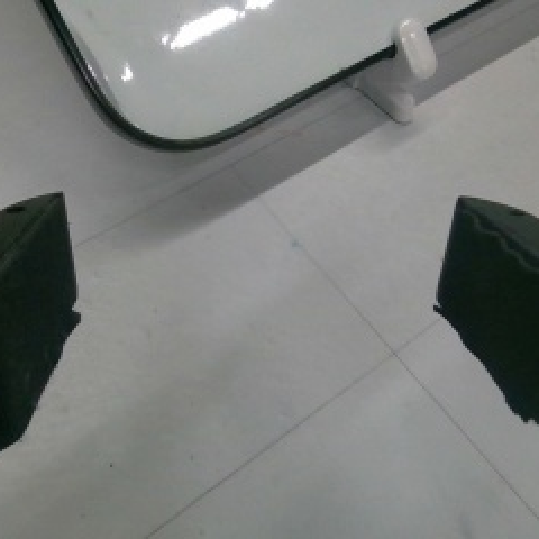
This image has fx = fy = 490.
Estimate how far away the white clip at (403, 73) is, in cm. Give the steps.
Real span ≈ 3.2 cm
Opposite edges: (380, 105), (430, 39)
Span in the image = √((430 − 380)² + (105 − 39)²) = 83 px
Depth = focal length × real span / span in the image = 490 × 3.2 / 83 = 18.9 cm
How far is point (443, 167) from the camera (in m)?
0.19
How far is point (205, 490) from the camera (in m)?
0.13
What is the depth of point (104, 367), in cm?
15.1
